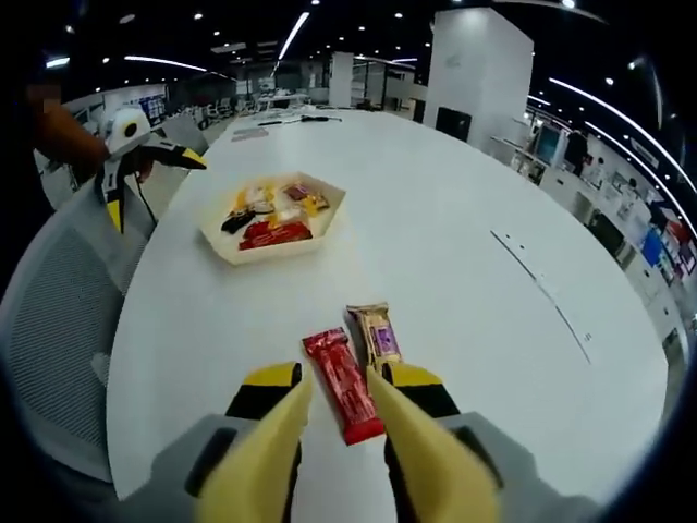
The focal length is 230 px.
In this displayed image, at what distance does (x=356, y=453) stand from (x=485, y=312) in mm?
198

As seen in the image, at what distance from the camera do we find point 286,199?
0.351 meters

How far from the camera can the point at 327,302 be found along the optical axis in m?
0.225

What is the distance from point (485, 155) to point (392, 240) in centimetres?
91.5

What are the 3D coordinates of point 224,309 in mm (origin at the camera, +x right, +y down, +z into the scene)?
(-122, 47, 208)

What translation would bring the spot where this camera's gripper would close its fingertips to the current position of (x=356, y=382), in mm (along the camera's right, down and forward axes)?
(-2, 34, 28)

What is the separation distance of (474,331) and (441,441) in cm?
19.3

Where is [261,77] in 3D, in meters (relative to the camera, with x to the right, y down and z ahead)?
(-2.215, -4.979, 4.322)

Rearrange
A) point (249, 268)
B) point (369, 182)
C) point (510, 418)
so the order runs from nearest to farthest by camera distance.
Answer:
point (510, 418)
point (249, 268)
point (369, 182)

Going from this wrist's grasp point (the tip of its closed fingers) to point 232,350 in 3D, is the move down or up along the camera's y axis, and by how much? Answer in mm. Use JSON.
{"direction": "down", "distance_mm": 22}

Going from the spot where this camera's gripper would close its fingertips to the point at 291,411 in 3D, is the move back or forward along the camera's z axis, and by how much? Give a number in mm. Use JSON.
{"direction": "back", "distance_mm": 59}

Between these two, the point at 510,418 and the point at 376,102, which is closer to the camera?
the point at 510,418

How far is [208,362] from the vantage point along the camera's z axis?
166 millimetres

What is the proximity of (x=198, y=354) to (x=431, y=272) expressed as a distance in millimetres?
267

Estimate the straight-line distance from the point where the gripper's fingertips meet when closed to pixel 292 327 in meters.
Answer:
0.095

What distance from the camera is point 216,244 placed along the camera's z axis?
0.237 metres

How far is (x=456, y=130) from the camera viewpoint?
6.859ft

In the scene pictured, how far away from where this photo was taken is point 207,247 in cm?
27.4

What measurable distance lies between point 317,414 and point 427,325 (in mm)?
132

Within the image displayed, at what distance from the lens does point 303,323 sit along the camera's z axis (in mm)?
206

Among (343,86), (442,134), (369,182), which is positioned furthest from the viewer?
(343,86)

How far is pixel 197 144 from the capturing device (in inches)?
46.29

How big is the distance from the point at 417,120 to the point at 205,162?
363.6 centimetres

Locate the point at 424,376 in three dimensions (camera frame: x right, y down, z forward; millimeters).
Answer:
(35, 50, 89)

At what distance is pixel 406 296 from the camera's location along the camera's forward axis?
9.25 inches
